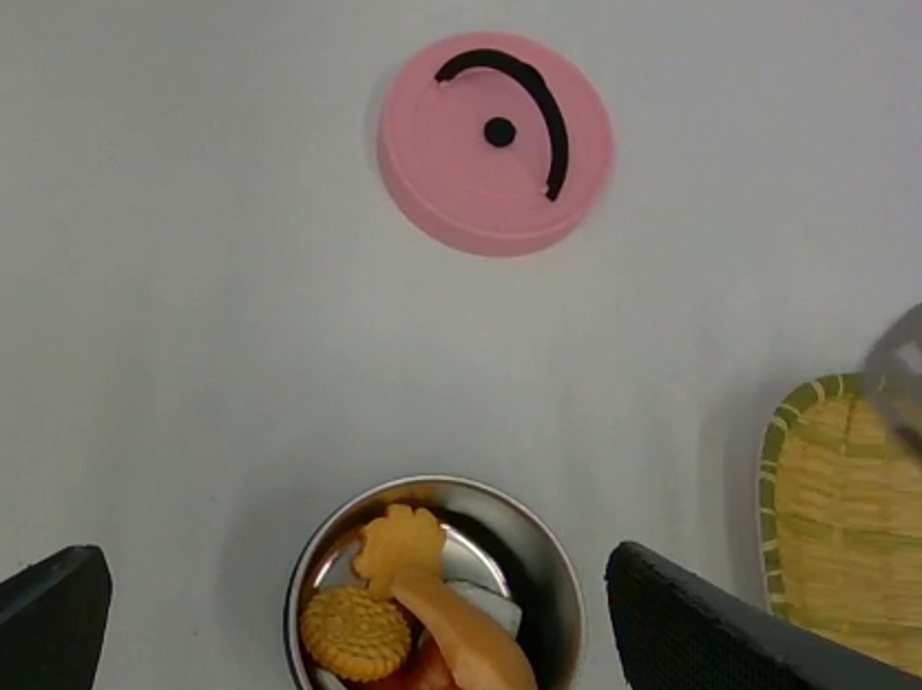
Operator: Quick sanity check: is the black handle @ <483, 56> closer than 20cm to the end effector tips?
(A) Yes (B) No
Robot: (B)
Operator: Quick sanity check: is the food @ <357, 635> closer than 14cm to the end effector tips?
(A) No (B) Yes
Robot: (A)
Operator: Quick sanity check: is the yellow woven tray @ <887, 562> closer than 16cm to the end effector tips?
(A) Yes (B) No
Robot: (B)
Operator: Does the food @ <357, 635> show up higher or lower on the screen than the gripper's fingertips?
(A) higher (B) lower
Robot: (B)
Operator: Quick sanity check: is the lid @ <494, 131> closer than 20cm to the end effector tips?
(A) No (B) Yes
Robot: (A)
